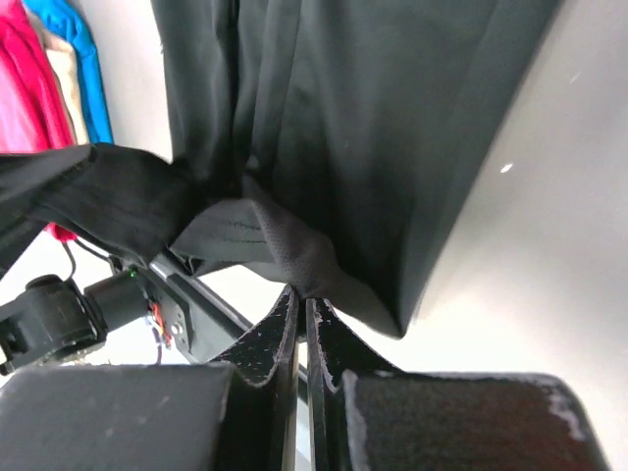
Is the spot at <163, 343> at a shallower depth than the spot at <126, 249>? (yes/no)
no

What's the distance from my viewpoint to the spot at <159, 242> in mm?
210

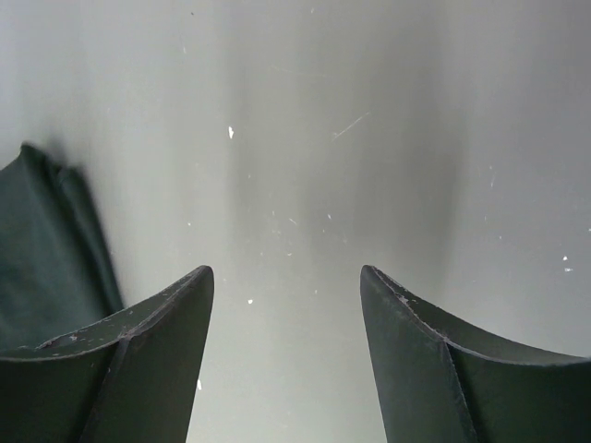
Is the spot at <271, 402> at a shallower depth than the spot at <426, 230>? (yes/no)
no

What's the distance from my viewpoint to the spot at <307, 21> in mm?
183

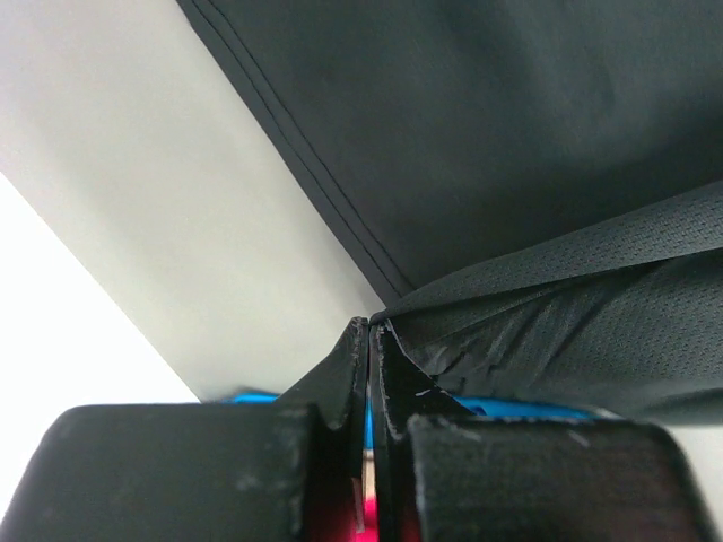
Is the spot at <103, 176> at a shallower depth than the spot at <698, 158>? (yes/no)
no

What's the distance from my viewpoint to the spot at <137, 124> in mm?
166

